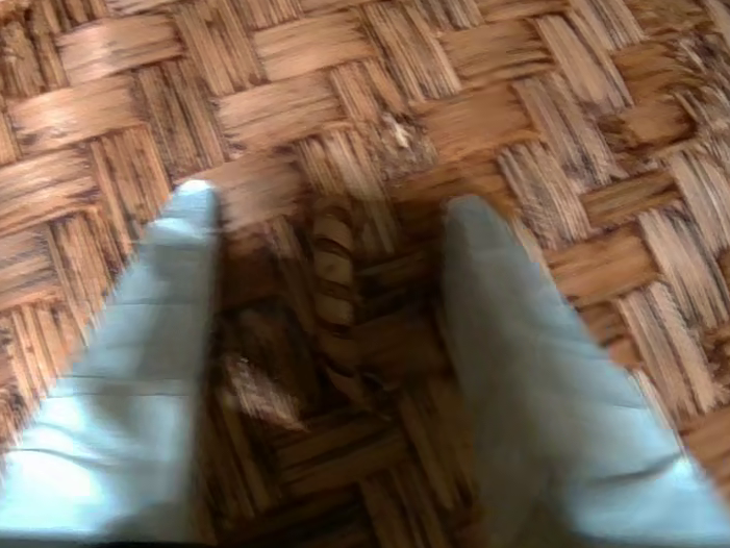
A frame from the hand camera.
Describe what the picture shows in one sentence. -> Two pale, shiny gripper fingers are spread apart above a brown woven surface, with a small twisted brown item in the shadow between them.
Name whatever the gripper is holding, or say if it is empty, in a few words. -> Nothing, it's empty
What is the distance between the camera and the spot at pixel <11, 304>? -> 12.1 cm
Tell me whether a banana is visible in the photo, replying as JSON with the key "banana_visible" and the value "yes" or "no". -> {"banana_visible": "no"}
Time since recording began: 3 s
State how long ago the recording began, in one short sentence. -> The recording began 3 seconds ago.
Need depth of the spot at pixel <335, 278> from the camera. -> 13.3 cm
